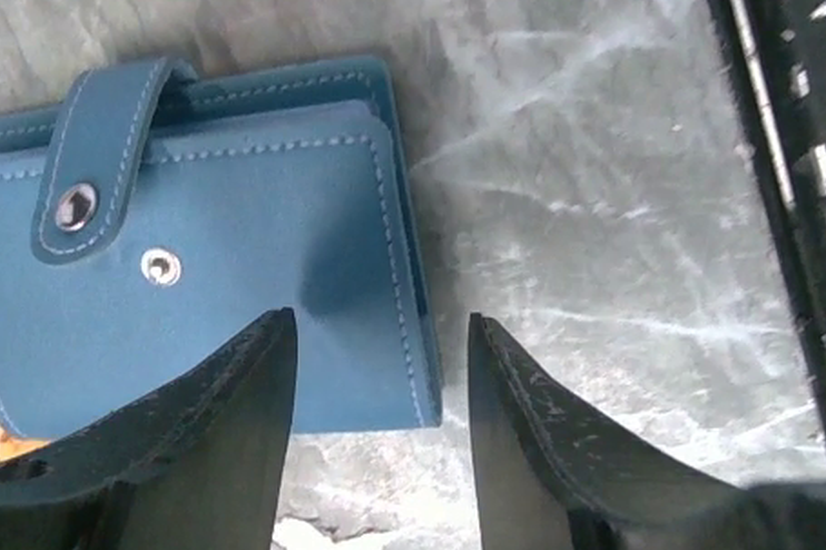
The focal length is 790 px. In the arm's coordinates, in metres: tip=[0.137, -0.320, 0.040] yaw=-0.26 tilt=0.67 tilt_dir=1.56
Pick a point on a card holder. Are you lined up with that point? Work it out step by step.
Card holder: at (160, 207)
Where the gripper would land if lowered straight down: (390, 315)
Error right in the image: about -0.046 m
Error up in the image: about 0.021 m
Image right, in the arm's axes = (cos(yaw), sin(yaw)) = (cos(-0.26), sin(-0.26)) = (0.966, -0.257)
Image up, in the arm's axes = (-sin(yaw), cos(yaw)) = (0.257, 0.966)
Move = error right * image right + error up * image up = -0.046 * (0.966, -0.257) + 0.021 * (0.257, 0.966) = (-0.039, 0.032) m
New position = tip + move = (0.137, -0.320) + (-0.039, 0.032) = (0.098, -0.288) m
Length of the move = sqrt((-0.039)^2 + 0.032^2) = 0.050 m
Lined up (within 0.02 m)? 0.050 >= 0.02, so no
